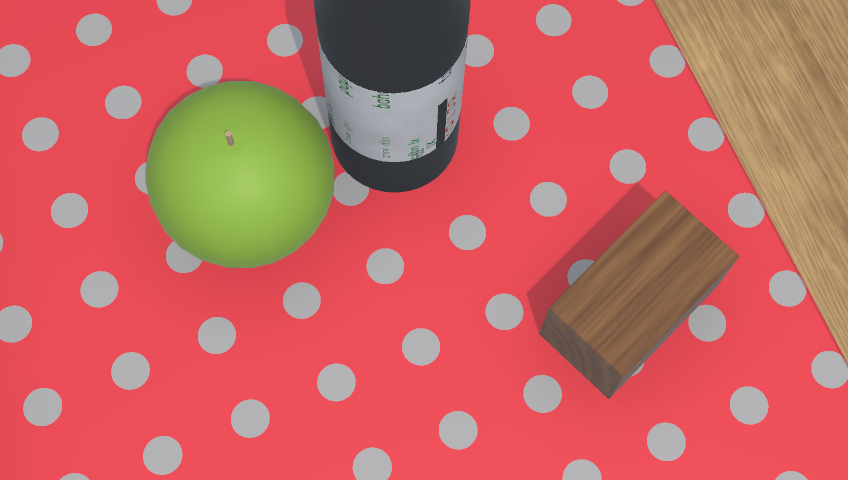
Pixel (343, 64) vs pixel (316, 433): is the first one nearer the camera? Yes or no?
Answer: Yes
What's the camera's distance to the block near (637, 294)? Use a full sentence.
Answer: The photo places the block near (637, 294) at a depth of 614 millimeters.
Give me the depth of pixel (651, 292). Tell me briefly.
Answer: The photo places pixel (651, 292) at a depth of 614 millimeters.
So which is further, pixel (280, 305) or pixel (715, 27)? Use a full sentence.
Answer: Depth comparison of pixel (280, 305) and pixel (715, 27): the farther is pixel (715, 27).
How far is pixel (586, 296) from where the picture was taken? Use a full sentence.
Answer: The estimated depth of pixel (586, 296) from the camera is 613 millimeters.
